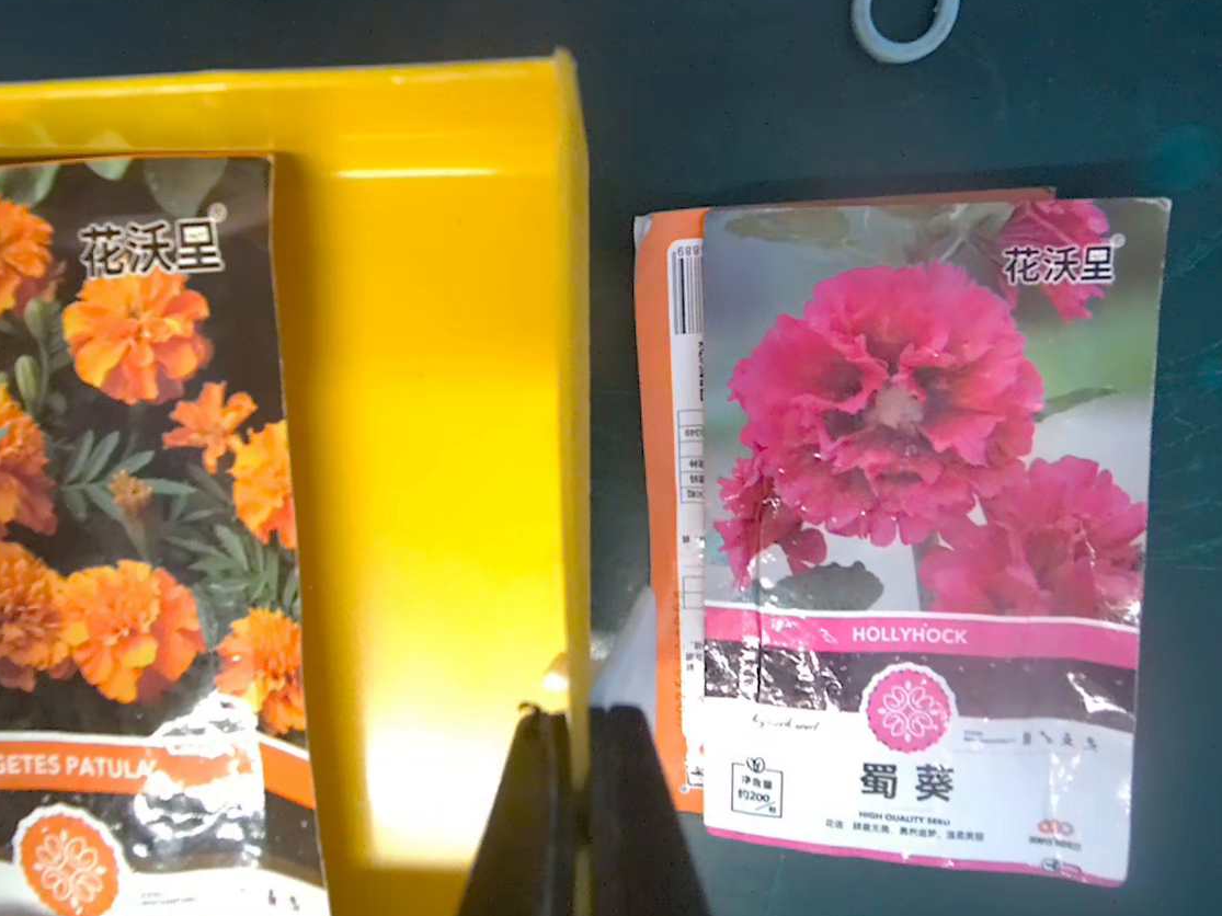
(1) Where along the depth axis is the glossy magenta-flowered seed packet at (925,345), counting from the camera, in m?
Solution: 0.193 meters
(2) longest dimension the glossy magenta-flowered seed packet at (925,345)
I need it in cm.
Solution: 17.3 centimeters
